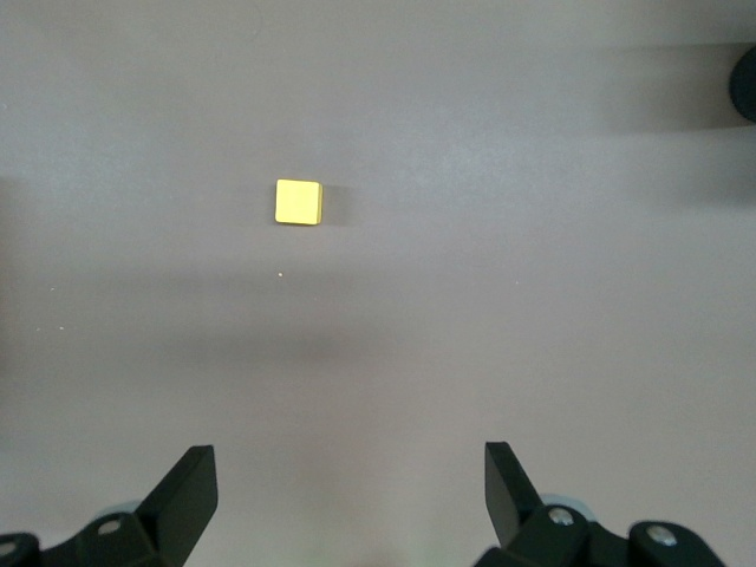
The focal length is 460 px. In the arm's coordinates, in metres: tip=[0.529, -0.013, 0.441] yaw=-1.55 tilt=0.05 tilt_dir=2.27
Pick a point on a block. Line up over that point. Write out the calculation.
Block: at (298, 201)
Where the gripper would land: (383, 279)
Error right in the image ≈ -0.098 m
Error up in the image ≈ 0.102 m
Image right, in the arm's axes = (cos(yaw), sin(yaw)) = (cos(-1.55), sin(-1.55)) = (0.021, -1.000)
Image up, in the arm's axes = (-sin(yaw), cos(yaw)) = (1.000, 0.021)
Move = error right * image right + error up * image up = -0.098 * (0.021, -1.000) + 0.102 * (1.000, 0.021) = (0.100, 0.100) m
New position = tip + move = (0.529, -0.013) + (0.100, 0.100) = (0.629, 0.087) m
Length of the move = sqrt(0.100^2 + 0.100^2) = 0.141 m
Lined up already (within 0.02 m)? 0.141 >= 0.02, so no
